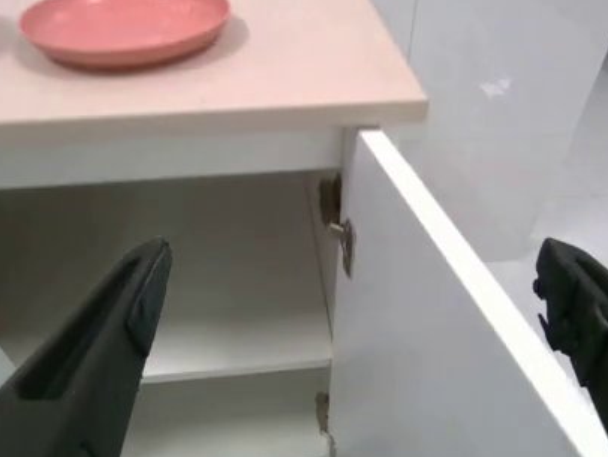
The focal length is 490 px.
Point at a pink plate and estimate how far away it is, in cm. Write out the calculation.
Location: (95, 32)
Edges: (23, 32), (220, 32)
Apparent size = 220 - 23 = 197 px
Physical size: about 15.7 cm
Distance from the camera = focal length * physical size / apparent size = 490 * 15.7 / 197 = 39.1 cm
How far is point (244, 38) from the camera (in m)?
0.41
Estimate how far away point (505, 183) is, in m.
1.17
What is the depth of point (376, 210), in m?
0.34
